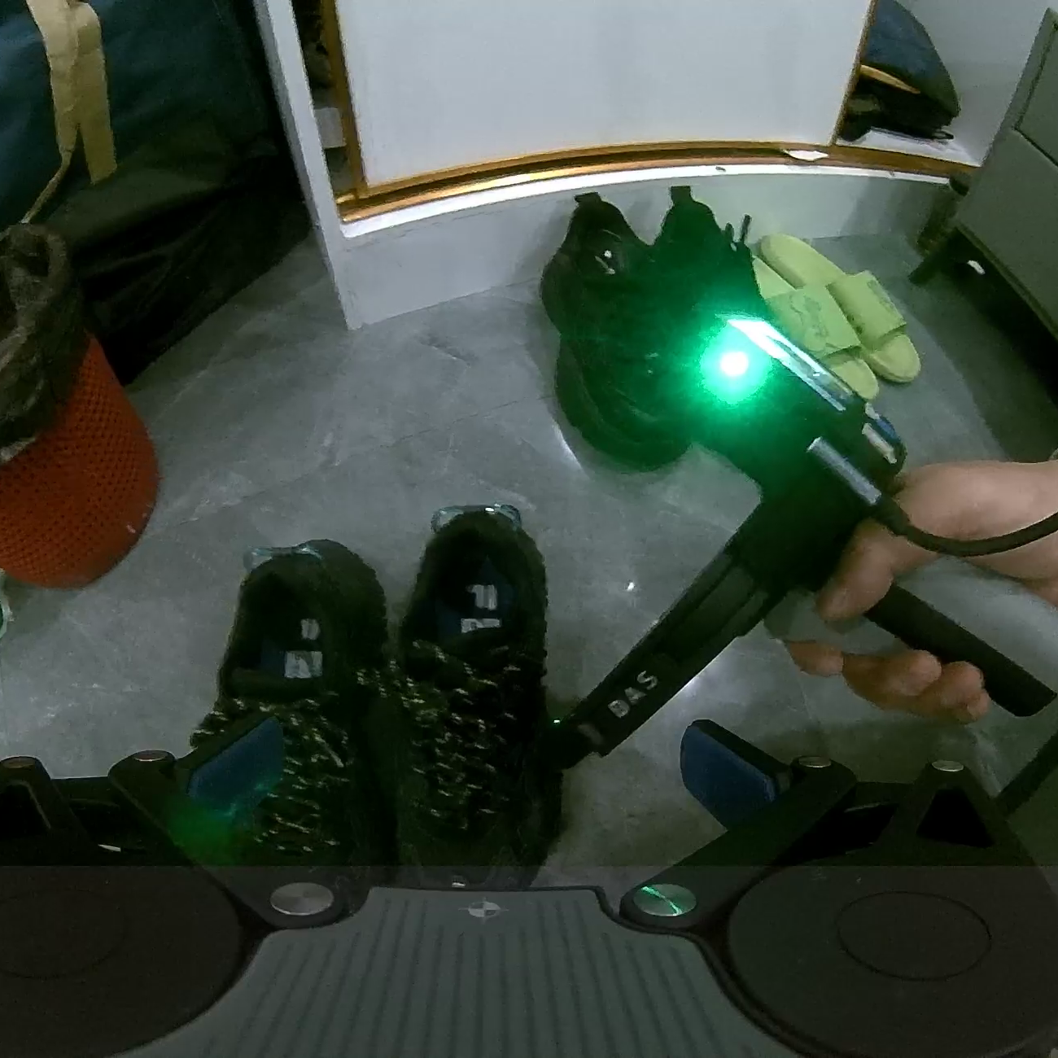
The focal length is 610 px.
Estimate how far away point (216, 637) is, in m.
0.442
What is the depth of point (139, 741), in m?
0.413
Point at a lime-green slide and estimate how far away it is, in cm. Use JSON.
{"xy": [885, 347], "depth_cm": 51.6}
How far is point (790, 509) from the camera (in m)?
0.159
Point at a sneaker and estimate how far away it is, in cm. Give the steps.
Pixel: (478, 798)
Edge pixels: (391, 698), (544, 698)
Span in pixels = 544 - 391 = 153 px
Physical span ≈ 8.5 cm
Distance = focal length * physical span / span in pixels = 610 * 8.5 / 153 = 33.9 cm
